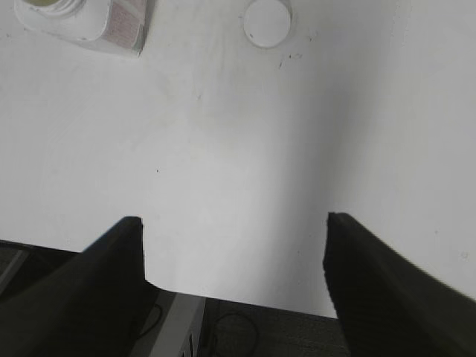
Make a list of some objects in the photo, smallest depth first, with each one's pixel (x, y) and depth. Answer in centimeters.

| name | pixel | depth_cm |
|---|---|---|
| white plastic bottle | [110, 26] | 23.1 |
| white bottle cap | [267, 23] | 30.4 |

